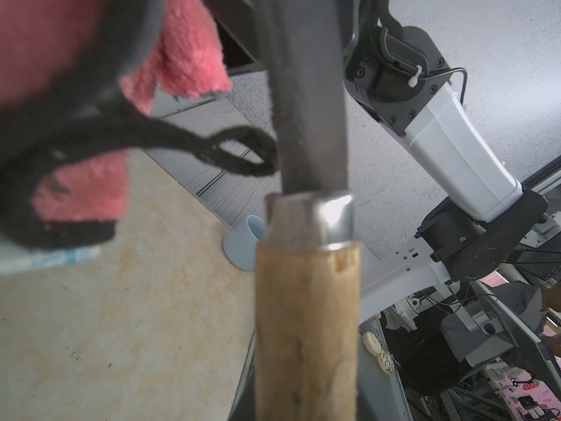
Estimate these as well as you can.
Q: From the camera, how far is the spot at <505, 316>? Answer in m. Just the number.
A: 0.520
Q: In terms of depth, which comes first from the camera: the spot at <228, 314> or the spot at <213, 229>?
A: spot at <228, 314>
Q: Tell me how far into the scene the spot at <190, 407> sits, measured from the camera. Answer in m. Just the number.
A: 0.305
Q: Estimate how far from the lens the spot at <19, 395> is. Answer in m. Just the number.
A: 0.219
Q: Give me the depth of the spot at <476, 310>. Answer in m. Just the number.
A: 0.622
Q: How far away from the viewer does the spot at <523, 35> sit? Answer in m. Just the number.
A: 0.448
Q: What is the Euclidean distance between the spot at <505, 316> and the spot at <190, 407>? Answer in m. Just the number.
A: 0.693
